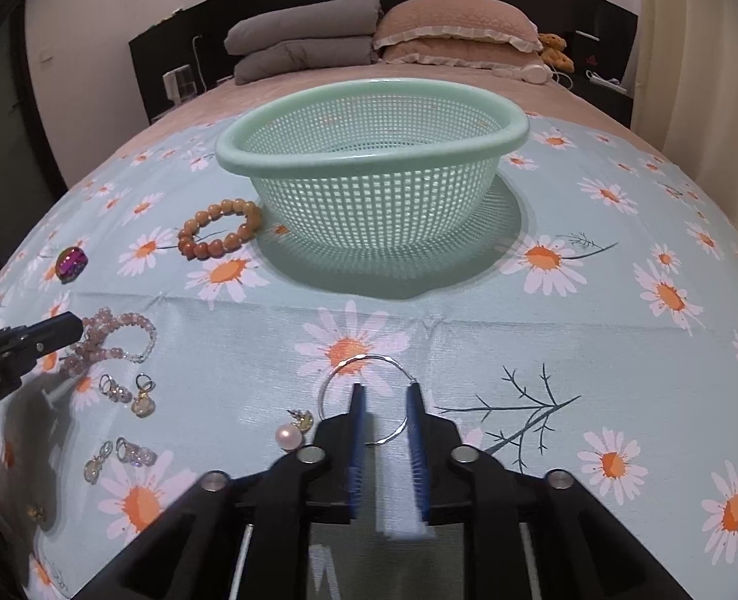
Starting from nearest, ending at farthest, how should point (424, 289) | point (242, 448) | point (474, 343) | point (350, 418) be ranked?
point (350, 418) → point (242, 448) → point (474, 343) → point (424, 289)

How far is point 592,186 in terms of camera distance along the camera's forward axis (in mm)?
243

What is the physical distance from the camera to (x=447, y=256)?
0.186m

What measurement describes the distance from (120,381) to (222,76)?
74.59 inches

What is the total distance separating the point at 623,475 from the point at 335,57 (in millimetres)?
1385

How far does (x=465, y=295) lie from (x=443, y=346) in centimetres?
3.4

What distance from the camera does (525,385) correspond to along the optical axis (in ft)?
0.427

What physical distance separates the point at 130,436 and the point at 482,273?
0.217 m

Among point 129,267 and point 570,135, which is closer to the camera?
point 129,267

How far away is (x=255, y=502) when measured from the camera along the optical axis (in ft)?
0.205

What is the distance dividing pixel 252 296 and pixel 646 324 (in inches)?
9.34

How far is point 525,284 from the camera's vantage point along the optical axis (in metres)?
0.166

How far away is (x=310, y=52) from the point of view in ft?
3.158

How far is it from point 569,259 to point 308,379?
17.2cm

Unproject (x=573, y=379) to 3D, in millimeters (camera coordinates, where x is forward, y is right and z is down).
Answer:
(128, 99, 37)

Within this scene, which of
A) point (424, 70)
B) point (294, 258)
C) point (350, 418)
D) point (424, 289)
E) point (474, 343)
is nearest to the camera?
point (350, 418)

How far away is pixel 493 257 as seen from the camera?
18.3 centimetres

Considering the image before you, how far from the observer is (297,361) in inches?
5.88

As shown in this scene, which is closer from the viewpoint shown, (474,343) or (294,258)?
(474,343)

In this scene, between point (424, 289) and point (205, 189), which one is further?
point (205, 189)

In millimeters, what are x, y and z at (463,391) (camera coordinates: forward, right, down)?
(133, 42, 40)

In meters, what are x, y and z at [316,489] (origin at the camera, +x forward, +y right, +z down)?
(0.066, -0.013, 0.045)

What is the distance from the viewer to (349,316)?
0.537ft
